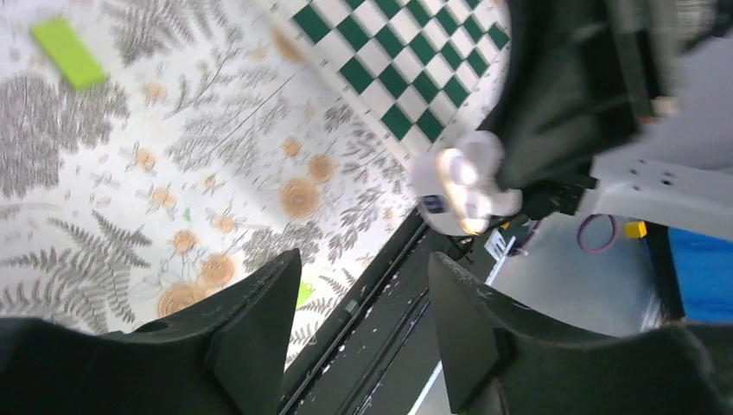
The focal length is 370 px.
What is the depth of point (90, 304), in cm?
28.9
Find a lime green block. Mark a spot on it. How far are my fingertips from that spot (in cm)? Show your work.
Where the fingertips would meet: at (362, 258), depth ≈ 14.9 cm
Lime green block: at (54, 35), depth ≈ 28.6 cm
Forward = object depth - fingertip depth = 28.6 - 14.9 = 13.7 cm
Right of the fingertips ≈ -24.2 cm
Down from the fingertips ≈ -15.6 cm
Distance = √(forward² + right² + down²) = √(13.7² + (-24.2)² + (-15.6)²) = 31.9 cm
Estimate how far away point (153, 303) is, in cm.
31.0
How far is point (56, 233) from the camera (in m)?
0.283
